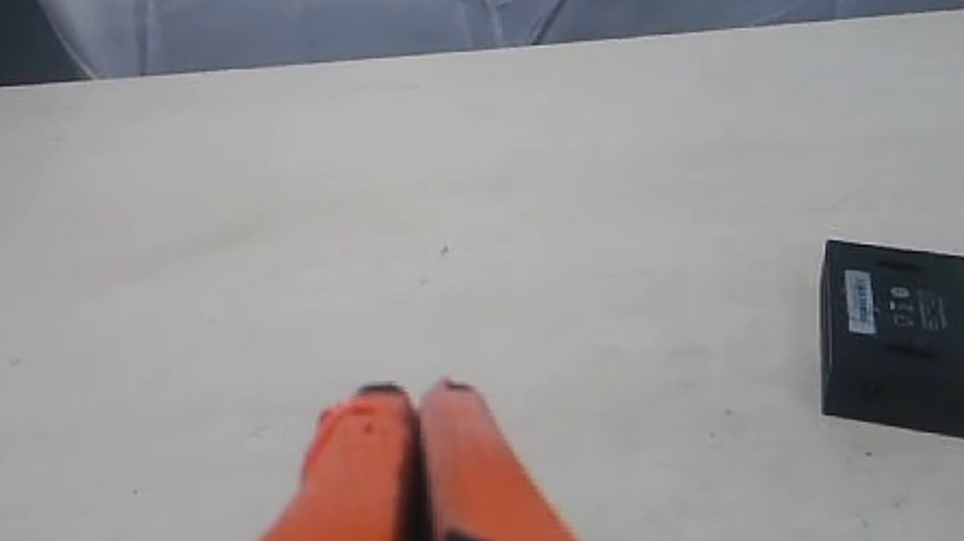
<question>After a 0.1m push forward along its pointing axis, is the end effector still shy of the box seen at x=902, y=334?</question>
<answer>yes</answer>
<question>Am I to the right of the box, meaning I should slide left?</question>
<answer>no</answer>
